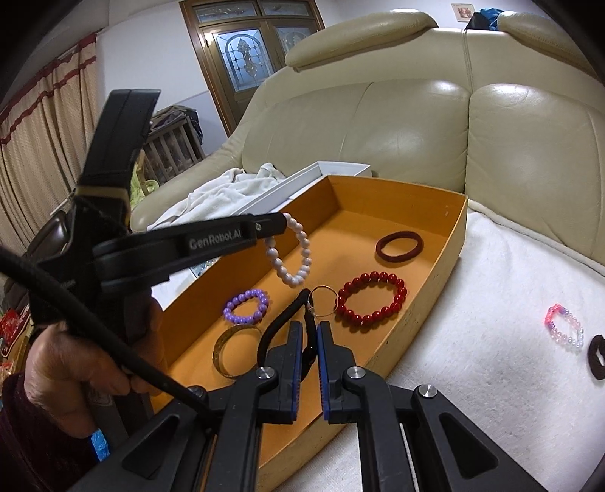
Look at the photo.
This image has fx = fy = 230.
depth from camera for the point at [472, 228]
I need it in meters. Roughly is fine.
The scene depth at the point at [472, 228] is 0.25m.

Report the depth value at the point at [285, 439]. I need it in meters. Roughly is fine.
The point at [285, 439] lies at roughly 0.14m from the camera.

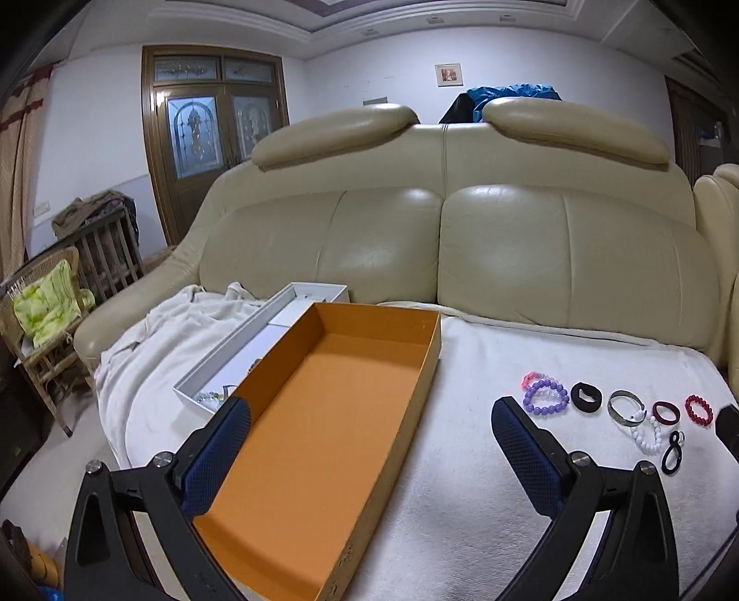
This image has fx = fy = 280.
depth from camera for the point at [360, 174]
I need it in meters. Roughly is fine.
The scene depth at the point at [360, 174] is 0.66m.

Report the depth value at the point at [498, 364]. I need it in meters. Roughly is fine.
The point at [498, 364] lies at roughly 0.36m from the camera.

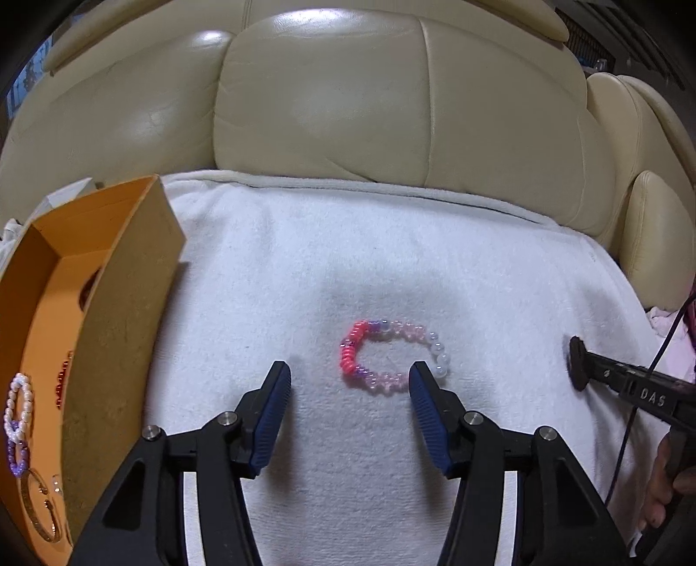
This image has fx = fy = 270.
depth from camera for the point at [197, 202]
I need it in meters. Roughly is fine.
The scene depth at the point at [197, 202] is 0.22m.

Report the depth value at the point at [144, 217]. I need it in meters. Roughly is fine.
The point at [144, 217] lies at roughly 0.11m from the camera.

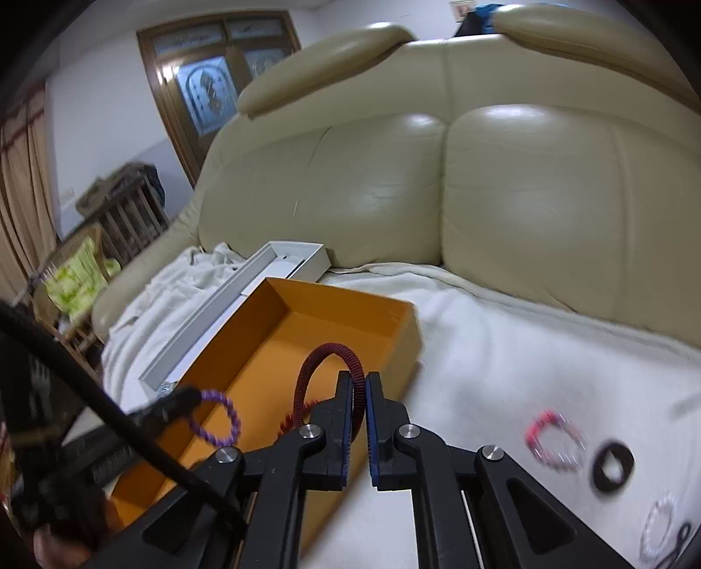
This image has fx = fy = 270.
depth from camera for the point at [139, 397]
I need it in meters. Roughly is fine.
The scene depth at the point at [139, 397] is 0.34m.

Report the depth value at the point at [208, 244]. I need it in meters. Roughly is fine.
The point at [208, 244] lies at roughly 0.67m from the camera.

